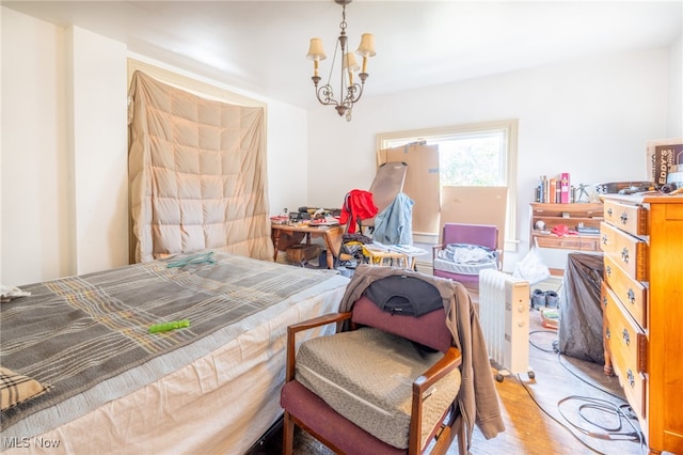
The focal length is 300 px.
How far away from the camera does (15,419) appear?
750 millimetres

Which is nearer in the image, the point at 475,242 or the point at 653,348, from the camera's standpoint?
the point at 653,348

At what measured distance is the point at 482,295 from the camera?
83.9 inches

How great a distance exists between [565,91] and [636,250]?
2.84 meters

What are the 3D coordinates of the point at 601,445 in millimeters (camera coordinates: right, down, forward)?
(1228, 1032, 1397)

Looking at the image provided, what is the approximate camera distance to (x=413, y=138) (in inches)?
163

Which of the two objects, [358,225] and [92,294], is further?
[358,225]

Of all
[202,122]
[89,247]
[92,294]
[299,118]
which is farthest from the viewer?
[299,118]

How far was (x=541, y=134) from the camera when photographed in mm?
3354

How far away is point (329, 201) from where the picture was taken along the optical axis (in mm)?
4926

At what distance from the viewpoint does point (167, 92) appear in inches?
114

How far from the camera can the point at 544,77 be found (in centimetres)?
329

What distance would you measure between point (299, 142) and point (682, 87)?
433 cm

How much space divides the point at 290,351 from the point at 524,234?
3.33 metres

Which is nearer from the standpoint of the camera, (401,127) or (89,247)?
(89,247)

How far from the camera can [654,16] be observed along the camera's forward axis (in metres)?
2.31

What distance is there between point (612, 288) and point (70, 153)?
12.9ft

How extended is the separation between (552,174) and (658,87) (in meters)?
1.14

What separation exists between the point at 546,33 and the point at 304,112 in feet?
11.2

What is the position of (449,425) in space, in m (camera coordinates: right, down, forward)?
(0.43, 0.79, 1.18)

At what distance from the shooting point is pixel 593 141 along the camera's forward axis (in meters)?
3.12

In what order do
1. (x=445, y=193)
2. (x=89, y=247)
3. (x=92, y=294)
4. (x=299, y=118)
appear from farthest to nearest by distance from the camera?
(x=299, y=118)
(x=445, y=193)
(x=89, y=247)
(x=92, y=294)

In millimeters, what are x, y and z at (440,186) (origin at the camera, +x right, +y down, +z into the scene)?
(1318, -549, 3947)
